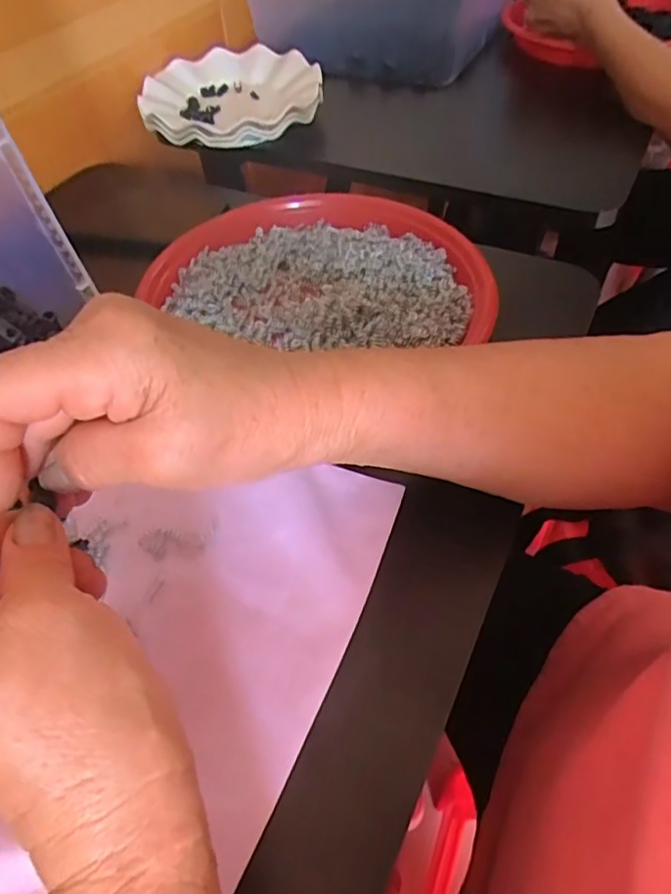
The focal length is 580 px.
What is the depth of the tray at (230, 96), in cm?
58.7
